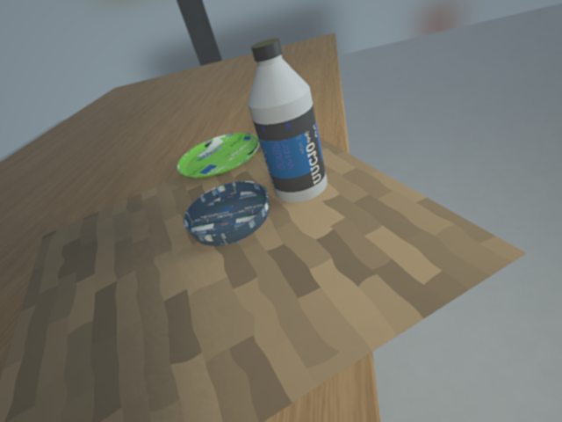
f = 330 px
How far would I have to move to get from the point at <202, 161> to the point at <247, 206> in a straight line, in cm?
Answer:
approx. 18.5cm
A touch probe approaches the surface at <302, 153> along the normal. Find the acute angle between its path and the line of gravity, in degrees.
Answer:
approx. 90 deg
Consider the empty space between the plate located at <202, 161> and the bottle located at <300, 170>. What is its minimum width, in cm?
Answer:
approx. 8.1cm
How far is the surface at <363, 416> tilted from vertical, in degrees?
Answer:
approx. 90 deg
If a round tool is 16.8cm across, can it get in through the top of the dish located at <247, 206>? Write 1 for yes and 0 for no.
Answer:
0
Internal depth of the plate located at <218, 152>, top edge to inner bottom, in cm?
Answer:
approx. 0.9cm
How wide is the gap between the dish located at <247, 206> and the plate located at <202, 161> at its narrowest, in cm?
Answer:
approx. 5.1cm
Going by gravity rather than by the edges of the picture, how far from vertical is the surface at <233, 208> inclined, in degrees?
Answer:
approx. 90 deg
